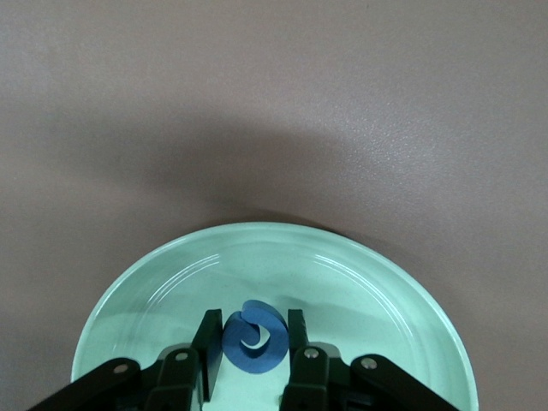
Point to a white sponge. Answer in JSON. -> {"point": null}
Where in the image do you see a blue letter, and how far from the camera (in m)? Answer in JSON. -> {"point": [253, 335], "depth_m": 0.15}
